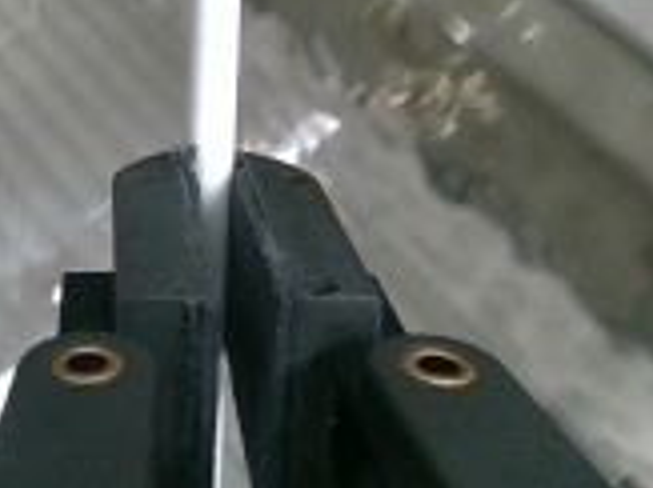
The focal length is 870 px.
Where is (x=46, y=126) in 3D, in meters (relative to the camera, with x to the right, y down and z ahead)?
(-0.078, -0.033, 0.233)

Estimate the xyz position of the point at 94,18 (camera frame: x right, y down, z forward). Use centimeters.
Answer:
(-6.9, -6.8, 25.0)

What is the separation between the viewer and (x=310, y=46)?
23.6cm

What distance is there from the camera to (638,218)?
21.3 centimetres

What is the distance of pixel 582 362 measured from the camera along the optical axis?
24.1 centimetres

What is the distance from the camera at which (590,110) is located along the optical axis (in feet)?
0.66

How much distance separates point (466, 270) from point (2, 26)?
149 mm

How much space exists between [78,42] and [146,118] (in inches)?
1.31

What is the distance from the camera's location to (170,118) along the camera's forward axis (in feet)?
0.80

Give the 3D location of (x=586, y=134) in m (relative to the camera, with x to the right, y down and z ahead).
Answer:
(0.056, -0.025, 0.207)

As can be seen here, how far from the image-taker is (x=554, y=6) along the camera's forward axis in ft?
0.63

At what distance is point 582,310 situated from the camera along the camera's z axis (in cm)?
24.7

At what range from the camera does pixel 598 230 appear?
22.4cm

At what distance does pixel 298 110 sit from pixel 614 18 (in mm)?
114

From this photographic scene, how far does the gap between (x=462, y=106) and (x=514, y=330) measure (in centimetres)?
5.9

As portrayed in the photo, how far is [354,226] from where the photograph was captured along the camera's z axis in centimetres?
24.0
